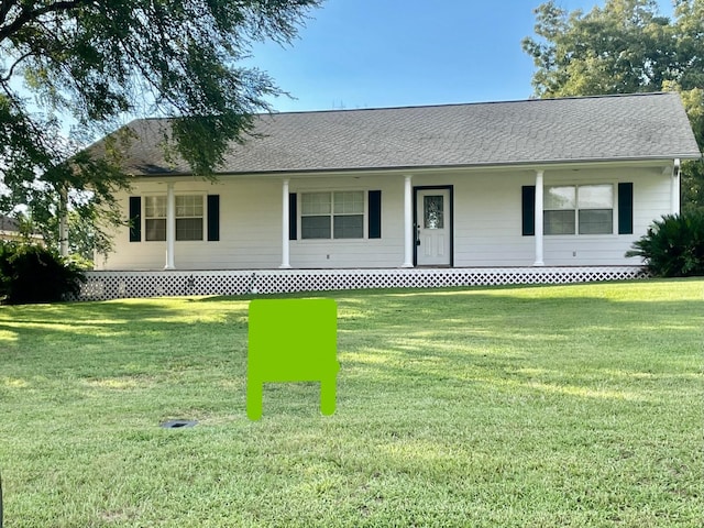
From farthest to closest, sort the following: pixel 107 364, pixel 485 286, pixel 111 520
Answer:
pixel 485 286 → pixel 107 364 → pixel 111 520

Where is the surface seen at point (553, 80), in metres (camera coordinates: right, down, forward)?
(11.79, -10.70, 33.41)

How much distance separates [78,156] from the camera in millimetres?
11391

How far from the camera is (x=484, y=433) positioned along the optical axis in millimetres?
3191

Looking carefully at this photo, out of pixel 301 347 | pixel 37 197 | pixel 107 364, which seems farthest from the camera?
pixel 37 197

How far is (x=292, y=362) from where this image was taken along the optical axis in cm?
173

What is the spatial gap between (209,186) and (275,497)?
46.5 ft

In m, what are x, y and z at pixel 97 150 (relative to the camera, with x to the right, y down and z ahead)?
(-6.94, -3.10, 15.59)

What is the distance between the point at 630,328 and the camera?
22.8ft

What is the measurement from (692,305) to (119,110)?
36.8ft

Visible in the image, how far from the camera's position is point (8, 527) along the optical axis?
7.52 ft

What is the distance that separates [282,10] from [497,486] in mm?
10933

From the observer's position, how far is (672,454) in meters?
2.84

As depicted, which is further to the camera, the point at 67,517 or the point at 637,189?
the point at 637,189

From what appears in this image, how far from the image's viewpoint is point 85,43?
1065cm

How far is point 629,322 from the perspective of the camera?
24.2 feet

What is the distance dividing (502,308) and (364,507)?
294 inches

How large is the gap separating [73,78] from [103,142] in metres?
3.05

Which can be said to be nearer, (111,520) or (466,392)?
(111,520)

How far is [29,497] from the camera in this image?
2.54m

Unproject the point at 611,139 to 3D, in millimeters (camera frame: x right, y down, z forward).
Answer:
(6413, -3091, 14156)

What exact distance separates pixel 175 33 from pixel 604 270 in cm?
1056

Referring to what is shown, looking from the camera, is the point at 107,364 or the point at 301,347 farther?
the point at 107,364
